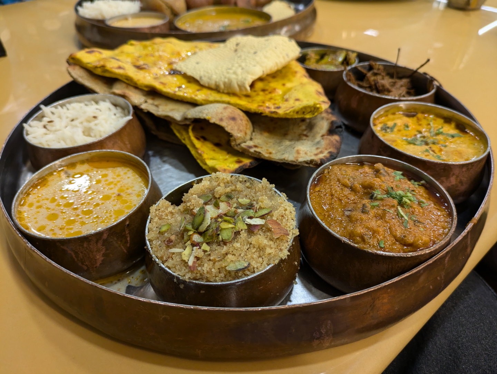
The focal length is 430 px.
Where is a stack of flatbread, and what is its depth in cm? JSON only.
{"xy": [221, 99], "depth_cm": 34.4}
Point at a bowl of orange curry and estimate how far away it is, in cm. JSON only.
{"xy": [372, 221], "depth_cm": 24.8}
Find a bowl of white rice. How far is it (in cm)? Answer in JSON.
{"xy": [82, 128], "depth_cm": 32.4}
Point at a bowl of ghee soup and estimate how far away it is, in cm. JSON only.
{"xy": [88, 212], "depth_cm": 26.7}
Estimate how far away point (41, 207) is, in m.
0.27
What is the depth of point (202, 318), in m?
0.21
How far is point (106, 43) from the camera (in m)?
0.48
